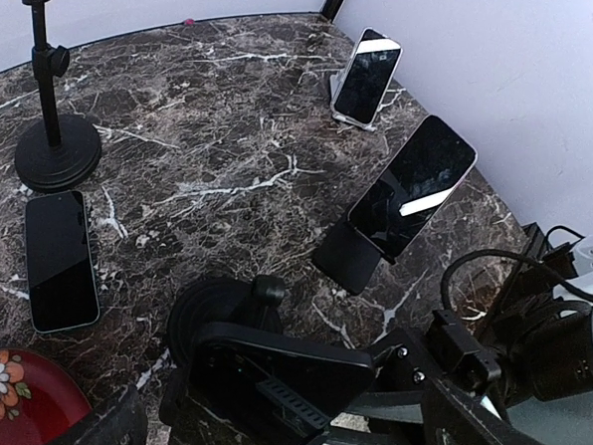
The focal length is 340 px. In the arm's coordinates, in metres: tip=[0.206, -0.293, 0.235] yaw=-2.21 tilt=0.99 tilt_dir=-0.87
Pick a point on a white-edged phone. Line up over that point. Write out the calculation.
White-edged phone: pixel (60, 260)
Going straight down, the gripper lands at: (252, 407)
Error right in the image ≈ -0.157 m
Error up in the image ≈ 0.117 m
Image right, in the arm's axes = (cos(yaw), sin(yaw)) = (cos(-2.21), sin(-2.21)) = (-0.597, -0.803)
Image up, in the arm's axes = (-sin(yaw), cos(yaw)) = (0.803, -0.597)
Move = error right × image right + error up × image up = -0.157 × (-0.597, -0.803) + 0.117 × (0.803, -0.597) = (0.188, 0.056) m
New position = tip + move = (0.206, -0.293) + (0.188, 0.056) = (0.394, -0.237) m
Distance to move = √(0.188² + 0.056²) = 0.196 m
Lined up before the move (within 0.02 m)? 0.196 ≥ 0.02, so no
